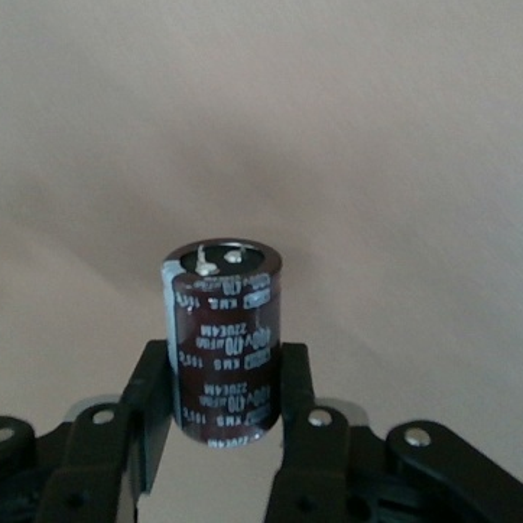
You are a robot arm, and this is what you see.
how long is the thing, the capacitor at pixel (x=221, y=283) 0.052 meters
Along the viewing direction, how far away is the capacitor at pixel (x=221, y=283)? 0.130 meters
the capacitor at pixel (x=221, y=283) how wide 0.028 meters
